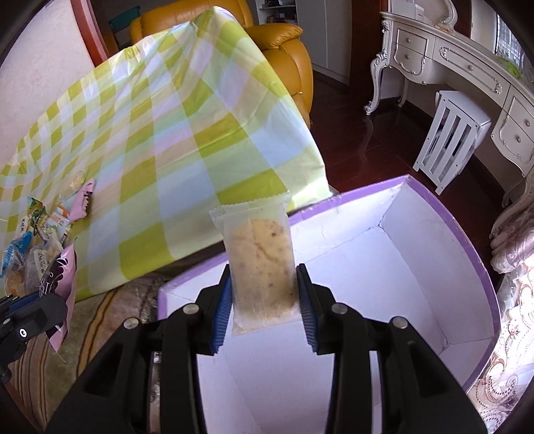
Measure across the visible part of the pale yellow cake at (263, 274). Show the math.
True size: about 7.2 cm
Edge pixels: (250, 201), (273, 325)
Apparent size = sqrt((273 - 250)^2 + (325 - 201)^2) = 126 px
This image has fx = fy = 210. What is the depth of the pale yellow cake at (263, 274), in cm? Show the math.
Distance from the camera = focal length * true size / apparent size = 210 * 7.2 / 126 = 12.0 cm
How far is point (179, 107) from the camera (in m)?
0.280
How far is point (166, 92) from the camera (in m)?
0.313
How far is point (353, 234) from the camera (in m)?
0.282
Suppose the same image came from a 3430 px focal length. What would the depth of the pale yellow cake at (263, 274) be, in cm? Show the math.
Distance from the camera = focal length * true size / apparent size = 3430 * 7.2 / 126 = 196.0 cm
